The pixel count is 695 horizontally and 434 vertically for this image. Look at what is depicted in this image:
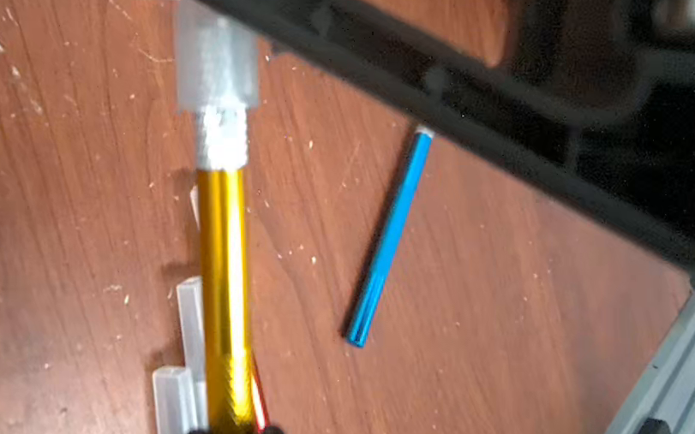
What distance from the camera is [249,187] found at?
20.2 centimetres

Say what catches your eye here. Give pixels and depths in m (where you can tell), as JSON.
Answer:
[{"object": "translucent protective cap", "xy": [218, 62]}, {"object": "carving knife", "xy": [224, 301], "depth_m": 0.084}]

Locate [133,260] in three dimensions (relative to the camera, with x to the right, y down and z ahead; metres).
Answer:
(-0.065, 0.012, 0.169)

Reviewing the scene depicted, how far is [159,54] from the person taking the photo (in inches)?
6.88

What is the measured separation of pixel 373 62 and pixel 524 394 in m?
0.302

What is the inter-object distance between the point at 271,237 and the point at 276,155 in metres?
0.028

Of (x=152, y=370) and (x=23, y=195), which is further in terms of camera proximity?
(x=152, y=370)

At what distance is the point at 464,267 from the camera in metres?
0.303

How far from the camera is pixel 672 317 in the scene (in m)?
0.513

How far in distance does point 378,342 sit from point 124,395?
0.373 feet

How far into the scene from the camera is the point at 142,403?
6.77 inches

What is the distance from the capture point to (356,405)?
0.242 meters

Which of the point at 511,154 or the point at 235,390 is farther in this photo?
the point at 235,390

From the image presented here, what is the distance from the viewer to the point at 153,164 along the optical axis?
17.3 cm

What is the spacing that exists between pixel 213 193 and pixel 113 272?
9.9cm

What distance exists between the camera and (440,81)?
6.7 centimetres

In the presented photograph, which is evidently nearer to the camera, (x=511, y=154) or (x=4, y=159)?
(x=511, y=154)

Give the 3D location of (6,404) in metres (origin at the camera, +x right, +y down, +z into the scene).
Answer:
(-0.087, 0.045, 0.143)
